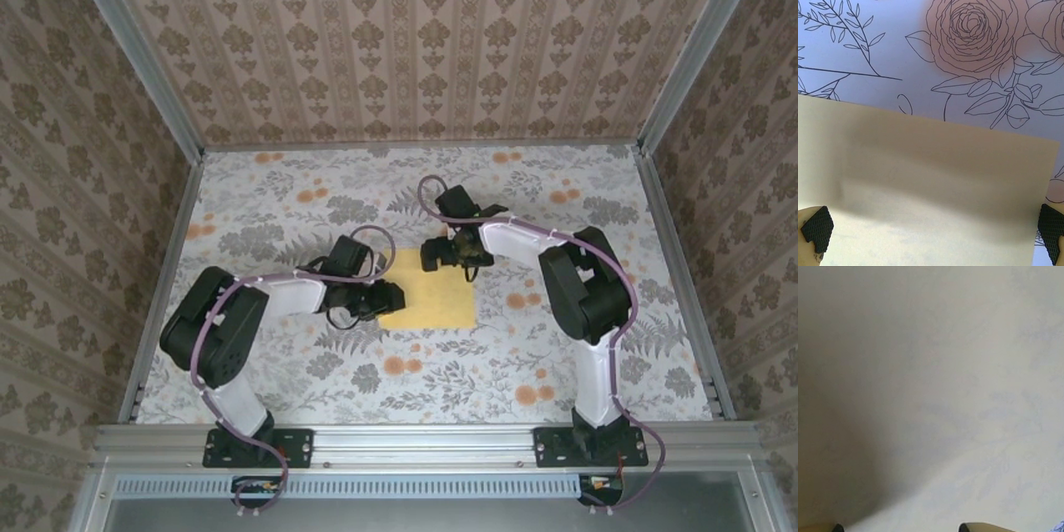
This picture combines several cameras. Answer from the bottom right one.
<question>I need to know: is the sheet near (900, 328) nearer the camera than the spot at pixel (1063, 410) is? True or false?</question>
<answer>true</answer>
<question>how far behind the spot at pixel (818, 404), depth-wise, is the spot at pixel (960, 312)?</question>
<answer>about 0.022 m</answer>
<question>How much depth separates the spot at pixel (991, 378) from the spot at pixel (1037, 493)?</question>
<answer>about 0.035 m</answer>
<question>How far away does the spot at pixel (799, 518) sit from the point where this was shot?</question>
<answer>about 0.084 m</answer>
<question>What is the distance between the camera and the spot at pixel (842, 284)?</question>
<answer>about 0.079 m</answer>
